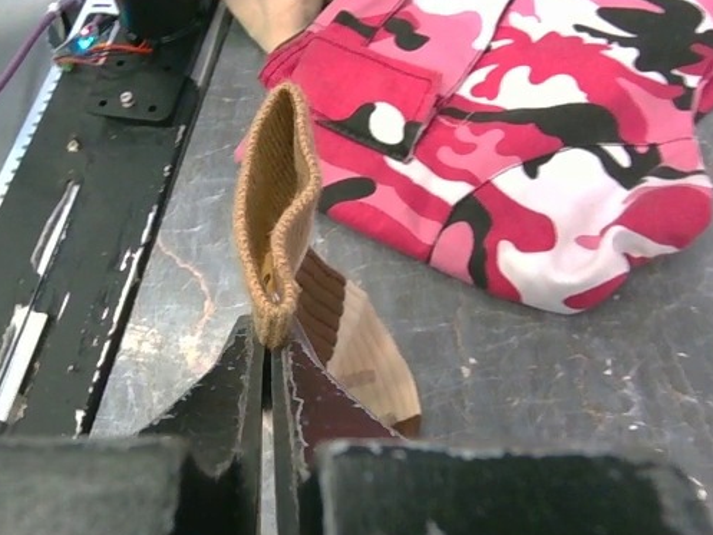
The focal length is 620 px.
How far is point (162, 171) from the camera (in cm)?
44.3
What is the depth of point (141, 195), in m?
0.436
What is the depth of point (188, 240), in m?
0.417
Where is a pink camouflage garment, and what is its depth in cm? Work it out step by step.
Location: (510, 68)
Opposite edges: (333, 0), (702, 163)
Size in pixels = √((702 − 333)² + (163 − 0)²) = 403 px
True size ≈ 26.0 cm
Distance from the camera = focal length × true size / size in pixels = 620 × 26.0 / 403 = 40.0 cm
